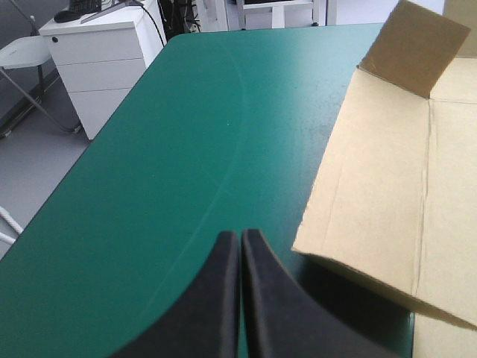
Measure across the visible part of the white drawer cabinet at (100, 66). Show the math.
True span ~ 54.1 cm
Edge pixels: (63, 83), (164, 38)
Apparent span = sqrt((164 - 63)**2 + (83 - 38)**2) = 111 px
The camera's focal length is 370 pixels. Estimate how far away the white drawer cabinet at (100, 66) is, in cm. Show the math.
Depth = focal length * true span / apparent span = 370 * 54.1 / 111 = 180.3 cm
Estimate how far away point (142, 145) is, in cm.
47.0
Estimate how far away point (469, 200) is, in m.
0.336
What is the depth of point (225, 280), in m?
0.086
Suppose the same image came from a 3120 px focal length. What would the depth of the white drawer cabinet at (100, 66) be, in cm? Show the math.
Depth = focal length * true span / apparent span = 3120 * 54.1 / 111 = 1520.6 cm
